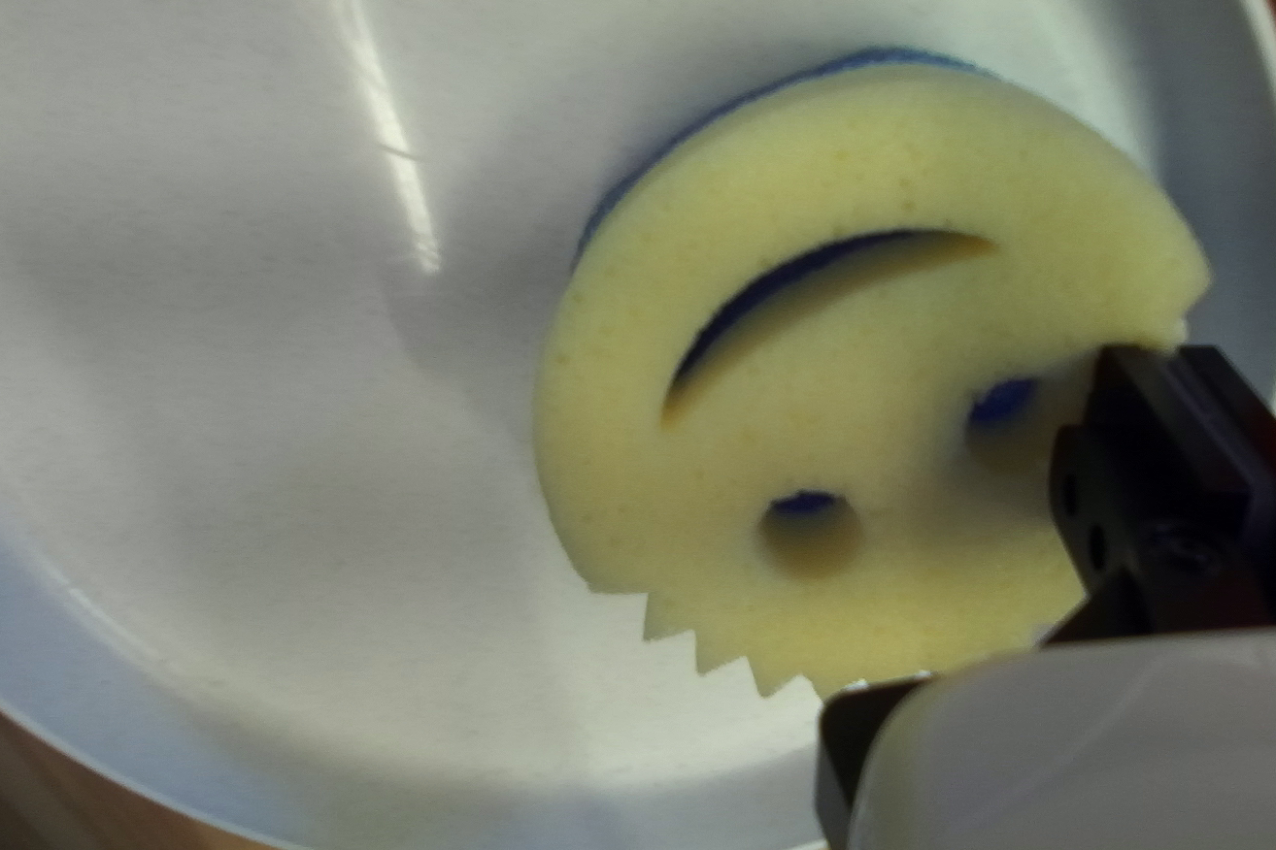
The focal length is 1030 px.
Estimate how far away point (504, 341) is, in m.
0.189
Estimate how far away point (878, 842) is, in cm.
7.0
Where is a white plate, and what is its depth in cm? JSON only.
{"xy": [232, 119], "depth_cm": 16.2}
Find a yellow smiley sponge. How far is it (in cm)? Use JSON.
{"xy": [873, 258], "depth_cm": 14.6}
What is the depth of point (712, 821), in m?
0.257
